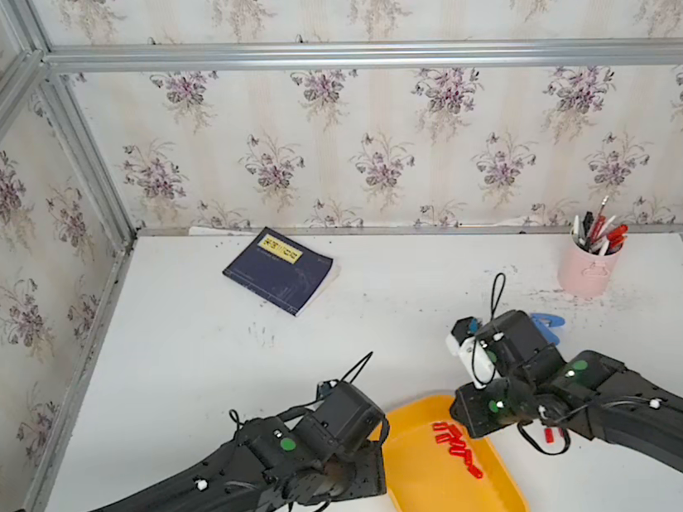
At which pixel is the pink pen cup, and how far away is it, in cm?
(582, 276), 107.6 cm
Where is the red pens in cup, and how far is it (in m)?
(598, 232), 1.086 m
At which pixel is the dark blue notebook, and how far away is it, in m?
(292, 275), 1.141 m
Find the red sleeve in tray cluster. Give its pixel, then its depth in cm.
(446, 433), 94.4 cm
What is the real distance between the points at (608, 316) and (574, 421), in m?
0.540
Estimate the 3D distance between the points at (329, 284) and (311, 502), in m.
0.486
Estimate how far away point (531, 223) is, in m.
1.271
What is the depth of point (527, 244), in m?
1.226
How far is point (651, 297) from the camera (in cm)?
112.5
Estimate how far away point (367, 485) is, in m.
0.723
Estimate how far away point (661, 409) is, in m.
0.545
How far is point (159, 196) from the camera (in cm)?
120.4
